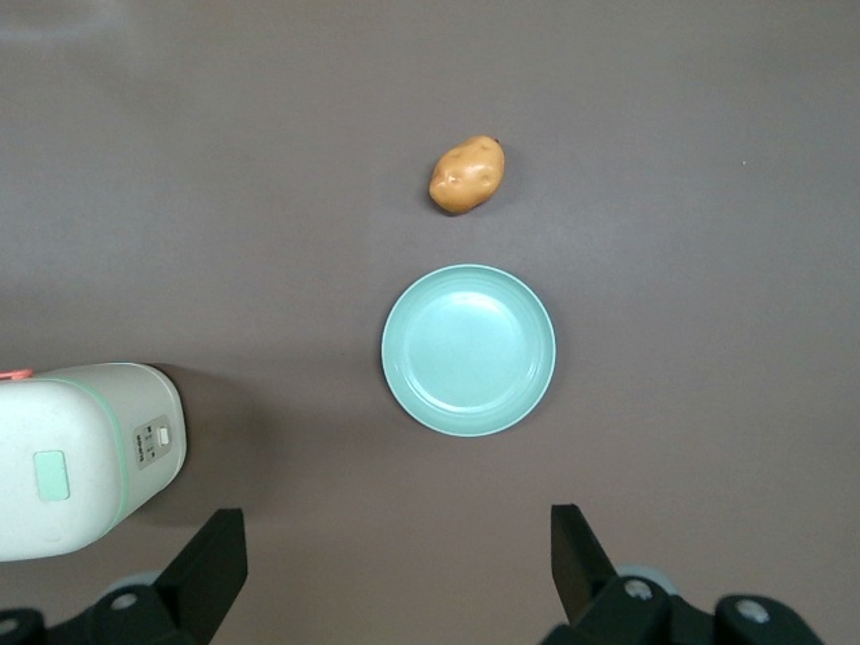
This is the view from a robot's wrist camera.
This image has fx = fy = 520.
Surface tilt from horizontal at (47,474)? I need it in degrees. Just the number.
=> 3
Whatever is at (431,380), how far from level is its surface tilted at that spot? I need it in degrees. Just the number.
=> 2
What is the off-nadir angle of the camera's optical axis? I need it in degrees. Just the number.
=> 4
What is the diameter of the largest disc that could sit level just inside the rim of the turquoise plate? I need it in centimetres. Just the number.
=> 18.2
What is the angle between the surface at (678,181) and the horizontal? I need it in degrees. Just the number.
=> 0
